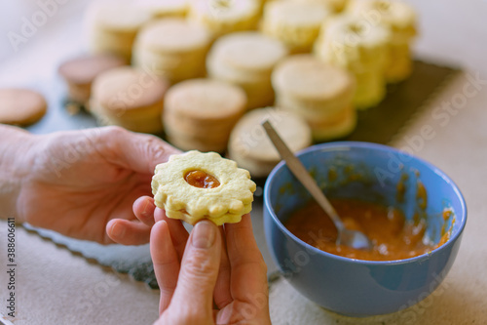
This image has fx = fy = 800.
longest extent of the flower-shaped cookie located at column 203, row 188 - 55 millimetres.
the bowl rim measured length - 132 millimetres.
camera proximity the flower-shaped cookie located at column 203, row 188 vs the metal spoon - The flower-shaped cookie.
